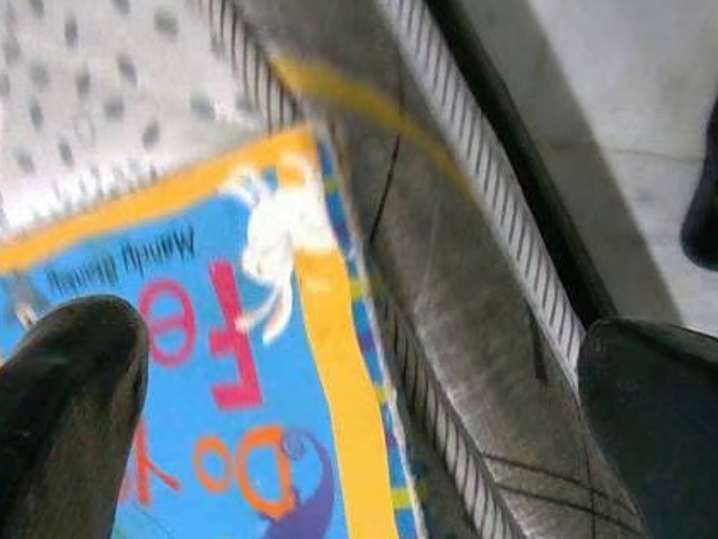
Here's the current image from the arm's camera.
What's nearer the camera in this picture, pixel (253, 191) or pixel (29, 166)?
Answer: pixel (253, 191)
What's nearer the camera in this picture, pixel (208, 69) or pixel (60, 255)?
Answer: pixel (208, 69)
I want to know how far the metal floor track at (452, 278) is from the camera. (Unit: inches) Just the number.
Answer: 8.0
